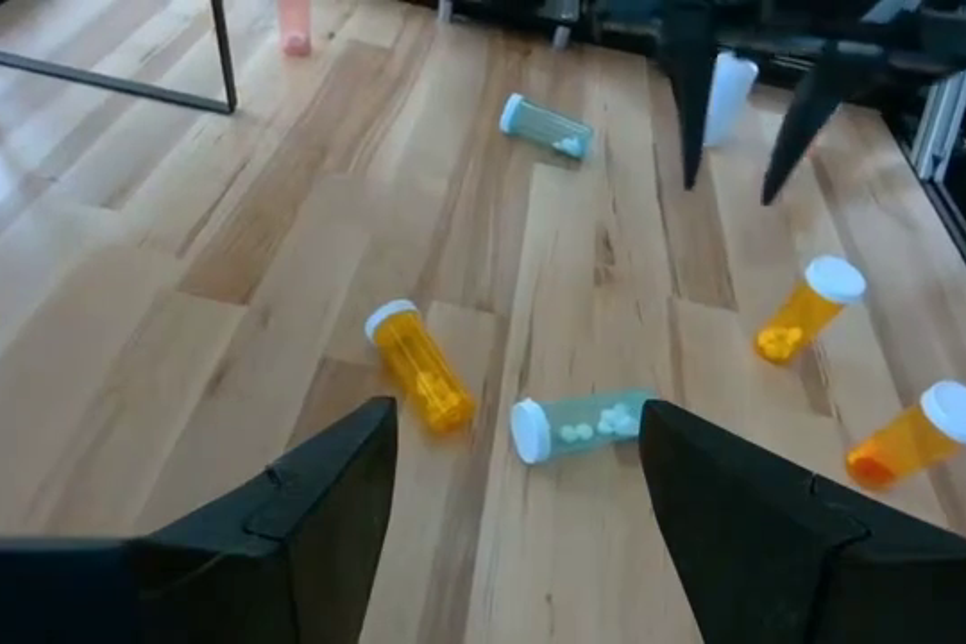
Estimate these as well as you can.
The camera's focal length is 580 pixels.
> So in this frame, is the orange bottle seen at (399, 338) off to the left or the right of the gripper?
Left.
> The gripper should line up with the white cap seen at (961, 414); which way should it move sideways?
Right.
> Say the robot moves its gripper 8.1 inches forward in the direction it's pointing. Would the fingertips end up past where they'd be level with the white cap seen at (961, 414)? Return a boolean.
True
